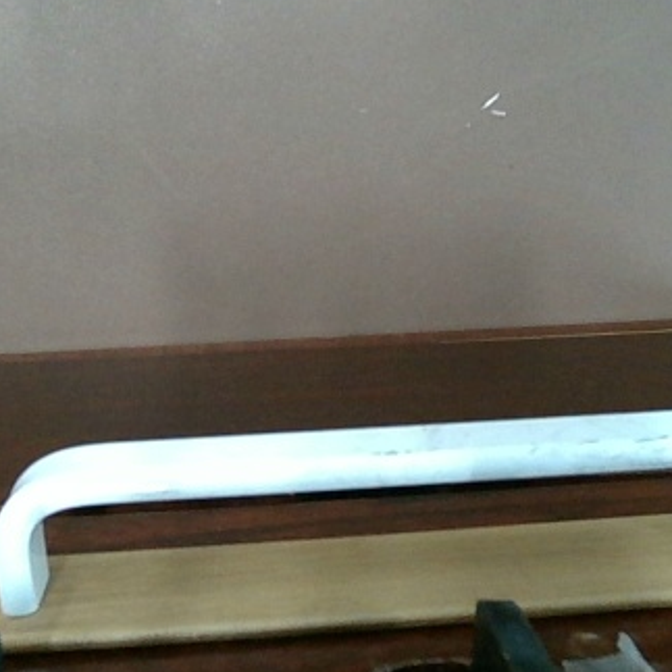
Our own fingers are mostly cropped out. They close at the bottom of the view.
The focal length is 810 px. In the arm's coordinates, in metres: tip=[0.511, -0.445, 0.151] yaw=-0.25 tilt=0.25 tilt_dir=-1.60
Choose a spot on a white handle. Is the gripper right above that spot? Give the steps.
White handle: pixel (670, 437)
Going straight down, the gripper lands at: (236, 646)
Gap right in the picture ≈ 0.088 m
Gap up in the picture ≈ 0.041 m
Picture right, in the arm's axes = (cos(yaw), sin(yaw)) = (cos(-0.25), sin(-0.25)) = (0.969, -0.247)
Picture up, in the arm's axes = (-sin(yaw), cos(yaw)) = (0.247, 0.969)
Move = gap right · picture right + gap up · picture up = 0.088 · (0.969, -0.247) + 0.041 · (0.247, 0.969) = (0.095, 0.018) m
Target = tip + move = (0.511, -0.445) + (0.095, 0.018) = (0.606, -0.427) m
Length of the move = √(0.095² + 0.018²) = 0.097 m
Lined up (within 0.02 m)? 0.097 ≥ 0.02, so no
